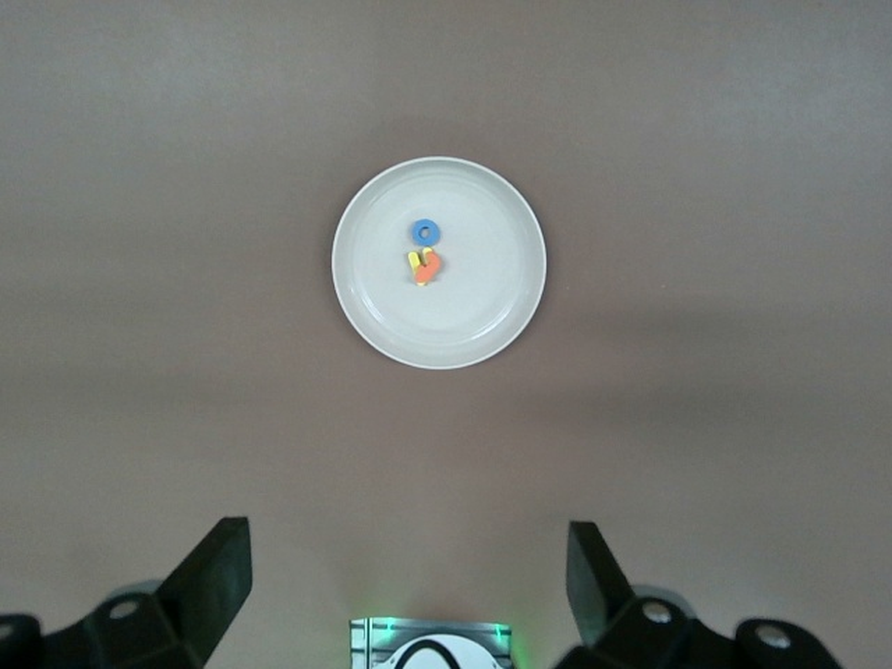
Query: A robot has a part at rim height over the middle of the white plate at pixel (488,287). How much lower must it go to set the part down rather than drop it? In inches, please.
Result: Around 0.7 inches
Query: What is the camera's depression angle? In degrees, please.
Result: Around 73 degrees
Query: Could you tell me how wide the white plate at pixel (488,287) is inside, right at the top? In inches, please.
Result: Around 7.4 inches
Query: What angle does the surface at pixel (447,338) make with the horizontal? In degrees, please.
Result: Around 18 degrees
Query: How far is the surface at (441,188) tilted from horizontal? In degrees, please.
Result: Around 11 degrees
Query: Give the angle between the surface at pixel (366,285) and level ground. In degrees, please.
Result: Around 14 degrees
